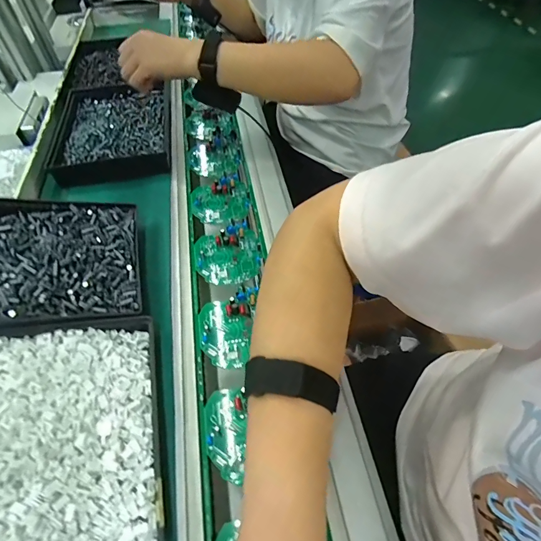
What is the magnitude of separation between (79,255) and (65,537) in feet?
0.808

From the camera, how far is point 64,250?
0.377m

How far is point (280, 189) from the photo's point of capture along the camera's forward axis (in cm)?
50.9

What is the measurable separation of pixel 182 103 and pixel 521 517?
0.705 m

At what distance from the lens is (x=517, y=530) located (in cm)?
22.9

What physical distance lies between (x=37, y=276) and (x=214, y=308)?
0.181m

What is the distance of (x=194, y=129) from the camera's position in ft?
2.021

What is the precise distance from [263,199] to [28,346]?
1.071 ft

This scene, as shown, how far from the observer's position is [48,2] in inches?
49.35

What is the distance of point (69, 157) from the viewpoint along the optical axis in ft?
1.719

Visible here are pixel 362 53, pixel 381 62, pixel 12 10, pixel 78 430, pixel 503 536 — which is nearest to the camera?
pixel 503 536

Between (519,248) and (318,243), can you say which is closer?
(519,248)

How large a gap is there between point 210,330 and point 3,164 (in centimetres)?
58.1

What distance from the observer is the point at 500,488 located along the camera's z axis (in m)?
0.243

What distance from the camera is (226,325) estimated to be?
388 millimetres

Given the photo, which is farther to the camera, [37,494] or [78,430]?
[78,430]

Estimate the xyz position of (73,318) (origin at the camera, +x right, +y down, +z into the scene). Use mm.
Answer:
(-184, 45, 331)

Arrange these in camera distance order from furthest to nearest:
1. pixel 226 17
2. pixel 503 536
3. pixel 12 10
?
pixel 12 10 > pixel 226 17 > pixel 503 536

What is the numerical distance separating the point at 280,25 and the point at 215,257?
516mm

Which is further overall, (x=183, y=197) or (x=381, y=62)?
(x=381, y=62)

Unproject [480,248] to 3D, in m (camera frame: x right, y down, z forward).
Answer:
(0.119, -0.013, 0.200)

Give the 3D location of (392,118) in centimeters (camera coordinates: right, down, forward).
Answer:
(24.8, -30.9, 72.0)

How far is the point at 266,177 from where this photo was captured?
0.529 meters
